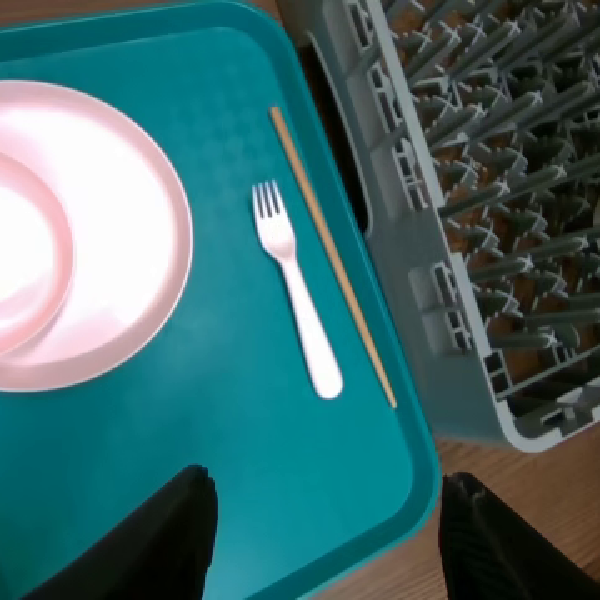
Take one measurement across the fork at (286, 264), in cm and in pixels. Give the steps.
Actual size ~ 16.1 cm
Endpoints: (260, 186), (331, 399)
Size in pixels = sqrt((331 - 260)**2 + (399 - 186)**2) = 225 px
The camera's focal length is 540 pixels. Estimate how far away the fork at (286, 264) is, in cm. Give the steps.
Depth = focal length * actual size / size in pixels = 540 * 16.1 / 225 = 38.6 cm
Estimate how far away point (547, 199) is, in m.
0.463
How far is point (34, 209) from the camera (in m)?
0.327
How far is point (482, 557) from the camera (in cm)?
7.2
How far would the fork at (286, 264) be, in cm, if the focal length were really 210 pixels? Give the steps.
Depth = focal length * actual size / size in pixels = 210 * 16.1 / 225 = 15.0 cm
